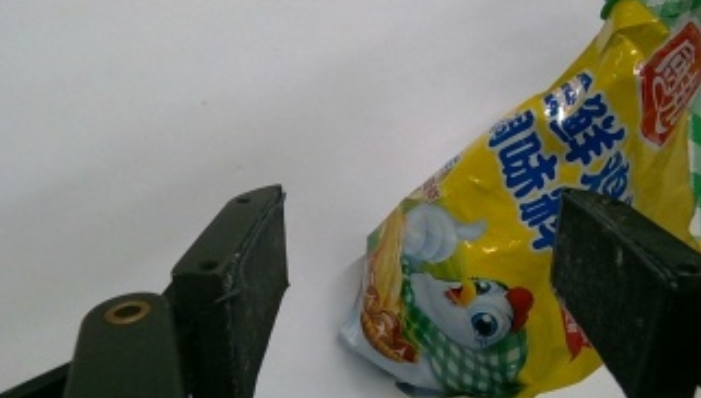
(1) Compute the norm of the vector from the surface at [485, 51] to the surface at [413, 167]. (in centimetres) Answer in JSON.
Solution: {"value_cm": 16.2}
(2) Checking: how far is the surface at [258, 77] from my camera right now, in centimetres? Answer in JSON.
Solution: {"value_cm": 30.5}
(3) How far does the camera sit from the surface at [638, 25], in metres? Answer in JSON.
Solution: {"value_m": 0.161}
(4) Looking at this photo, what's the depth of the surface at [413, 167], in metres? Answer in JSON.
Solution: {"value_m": 0.318}
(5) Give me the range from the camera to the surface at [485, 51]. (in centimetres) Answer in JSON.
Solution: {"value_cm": 41.2}
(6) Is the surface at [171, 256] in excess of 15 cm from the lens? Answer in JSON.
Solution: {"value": true}
